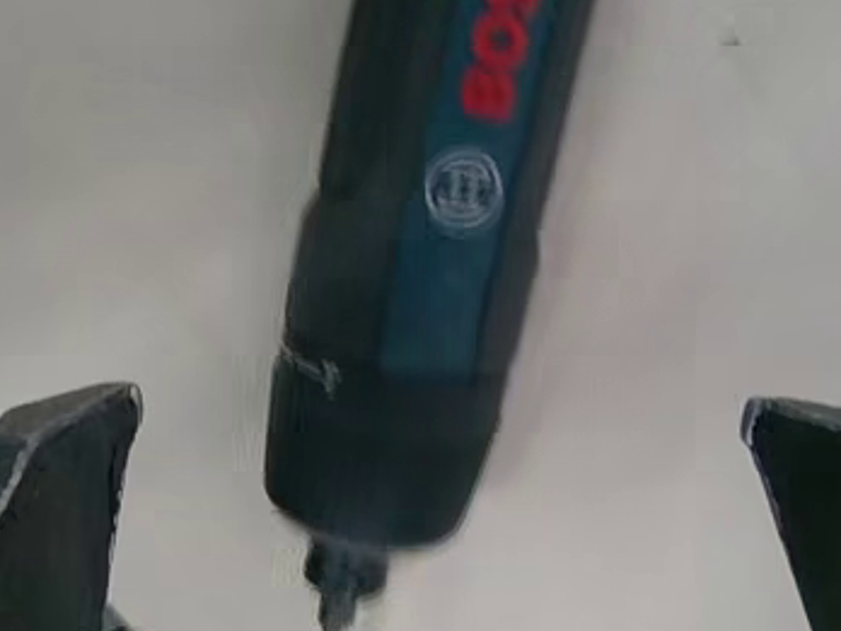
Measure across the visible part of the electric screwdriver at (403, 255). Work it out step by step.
Real size: about 3.7 cm
Endpoints: (301, 230), (531, 288)
Size in the image = sqrt((531 - 301)^2 + (288 - 230)^2) = 237 px
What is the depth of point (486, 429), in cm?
15.2
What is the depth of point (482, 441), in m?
0.152
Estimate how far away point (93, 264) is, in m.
0.174
